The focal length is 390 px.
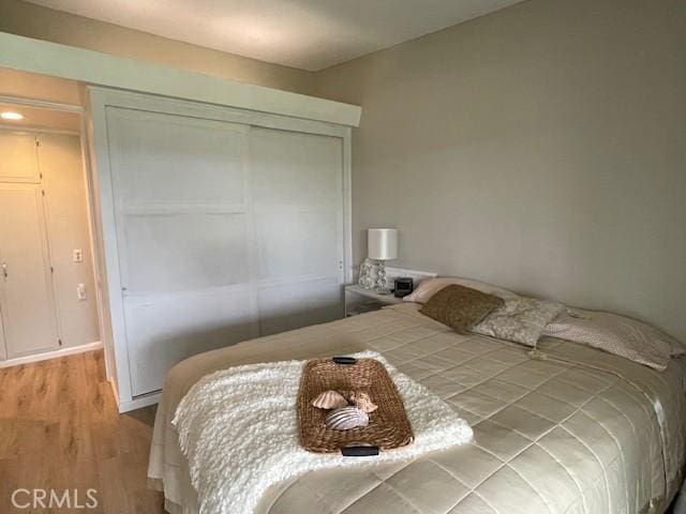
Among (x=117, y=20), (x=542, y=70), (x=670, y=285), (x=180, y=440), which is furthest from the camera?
(x=117, y=20)

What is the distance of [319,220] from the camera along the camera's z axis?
141 inches

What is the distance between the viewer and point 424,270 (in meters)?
3.16

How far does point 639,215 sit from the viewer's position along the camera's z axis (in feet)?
6.82

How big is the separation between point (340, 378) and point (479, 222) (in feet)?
5.71

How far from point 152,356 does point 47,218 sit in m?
1.84

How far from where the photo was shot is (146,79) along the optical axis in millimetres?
2488

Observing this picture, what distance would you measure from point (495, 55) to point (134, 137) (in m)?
2.47

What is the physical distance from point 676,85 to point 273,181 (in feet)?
8.55

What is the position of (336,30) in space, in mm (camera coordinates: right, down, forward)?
(-53, -1722, 2963)

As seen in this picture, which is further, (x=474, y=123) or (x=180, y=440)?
(x=474, y=123)

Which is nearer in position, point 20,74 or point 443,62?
point 20,74

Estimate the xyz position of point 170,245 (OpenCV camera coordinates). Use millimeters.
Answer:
(-1237, -81, 2805)

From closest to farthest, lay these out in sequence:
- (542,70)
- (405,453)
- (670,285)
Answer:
1. (405,453)
2. (670,285)
3. (542,70)

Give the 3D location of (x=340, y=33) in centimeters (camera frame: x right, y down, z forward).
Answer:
(-2, -173, 302)

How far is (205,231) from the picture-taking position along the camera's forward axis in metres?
2.94

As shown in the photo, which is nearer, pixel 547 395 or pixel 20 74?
pixel 547 395

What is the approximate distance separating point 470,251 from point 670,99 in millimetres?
1368

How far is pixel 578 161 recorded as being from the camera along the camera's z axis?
7.45ft

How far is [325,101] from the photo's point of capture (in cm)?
330

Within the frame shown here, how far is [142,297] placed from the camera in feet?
8.94

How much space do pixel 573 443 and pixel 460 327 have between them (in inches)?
39.2

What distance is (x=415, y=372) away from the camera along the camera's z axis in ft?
5.55
